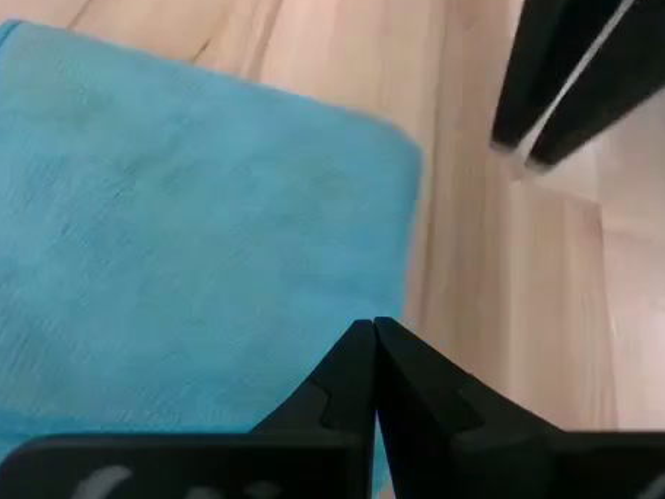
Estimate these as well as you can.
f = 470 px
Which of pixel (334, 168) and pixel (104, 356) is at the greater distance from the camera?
pixel (334, 168)

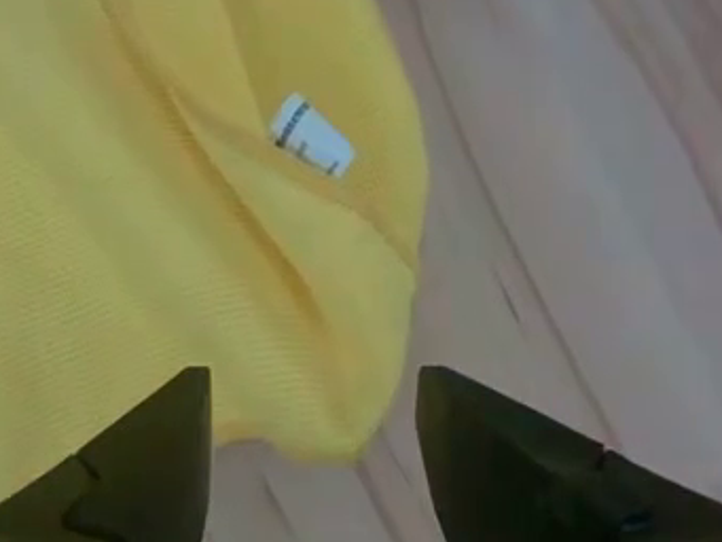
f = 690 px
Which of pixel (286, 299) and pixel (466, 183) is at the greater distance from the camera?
pixel (466, 183)

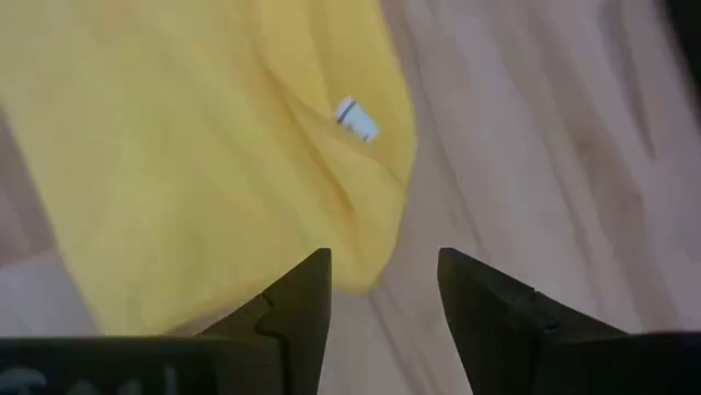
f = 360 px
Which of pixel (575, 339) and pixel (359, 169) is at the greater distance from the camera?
pixel (359, 169)

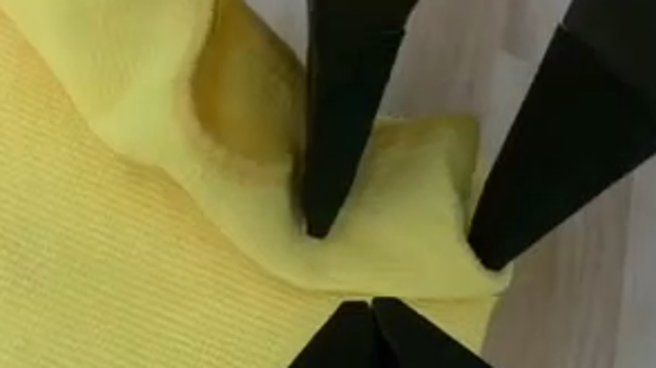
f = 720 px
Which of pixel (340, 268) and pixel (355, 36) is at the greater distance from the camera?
pixel (340, 268)

